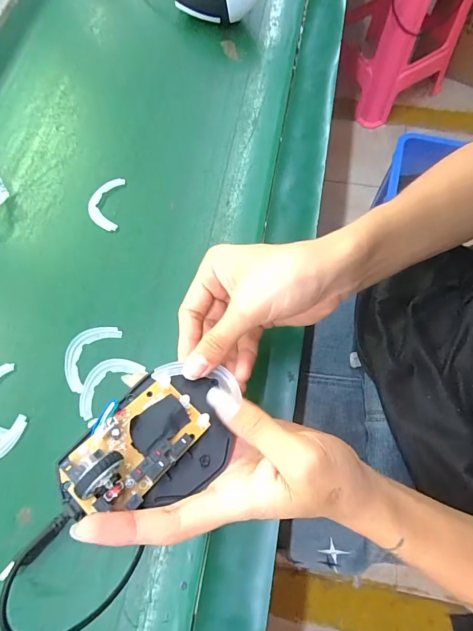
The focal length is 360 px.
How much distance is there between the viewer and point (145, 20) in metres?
0.482

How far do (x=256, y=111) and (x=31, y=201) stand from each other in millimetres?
272

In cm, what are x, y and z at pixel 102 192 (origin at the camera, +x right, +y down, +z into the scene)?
(-14.2, -13.0, 37.9)

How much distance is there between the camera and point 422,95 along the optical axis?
1.360 m

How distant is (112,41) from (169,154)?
0.236 m

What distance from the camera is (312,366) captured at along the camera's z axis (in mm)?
399

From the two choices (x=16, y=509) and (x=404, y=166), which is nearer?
(x=16, y=509)

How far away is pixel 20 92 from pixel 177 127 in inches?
7.99

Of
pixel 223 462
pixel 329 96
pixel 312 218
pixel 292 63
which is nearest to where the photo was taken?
pixel 223 462

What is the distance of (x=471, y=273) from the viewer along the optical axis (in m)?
0.345

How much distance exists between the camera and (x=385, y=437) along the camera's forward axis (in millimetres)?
309

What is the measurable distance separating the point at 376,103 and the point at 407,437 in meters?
1.325

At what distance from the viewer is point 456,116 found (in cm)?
136.0

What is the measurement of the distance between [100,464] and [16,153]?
1.268 ft

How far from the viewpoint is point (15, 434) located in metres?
0.299

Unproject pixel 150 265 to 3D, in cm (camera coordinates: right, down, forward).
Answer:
(-8.5, -4.9, 35.6)

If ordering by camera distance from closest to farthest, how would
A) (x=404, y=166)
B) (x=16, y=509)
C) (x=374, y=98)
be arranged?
(x=16, y=509)
(x=404, y=166)
(x=374, y=98)

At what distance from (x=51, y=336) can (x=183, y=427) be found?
0.184 metres

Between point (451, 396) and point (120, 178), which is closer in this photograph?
point (451, 396)

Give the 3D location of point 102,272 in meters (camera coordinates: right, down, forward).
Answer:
(-0.133, -0.043, 0.353)

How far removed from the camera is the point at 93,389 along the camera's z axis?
0.311 metres

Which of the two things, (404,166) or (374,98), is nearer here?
(404,166)

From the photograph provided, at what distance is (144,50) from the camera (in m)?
0.475
